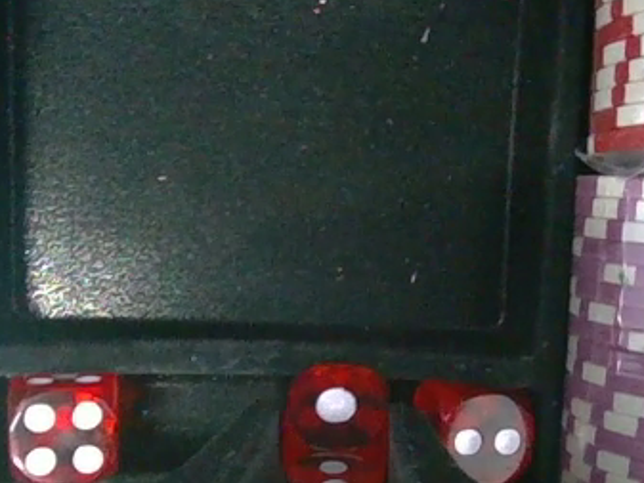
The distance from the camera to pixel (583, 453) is 13.2 cm.
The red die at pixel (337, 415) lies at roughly 13.6 cm from the camera.
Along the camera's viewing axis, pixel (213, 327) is 15.2 cm out.
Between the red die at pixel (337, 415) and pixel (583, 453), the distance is 4.1 cm.
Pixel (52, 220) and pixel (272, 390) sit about 5.0 cm from each other.
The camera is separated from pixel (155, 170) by 15.4 cm.
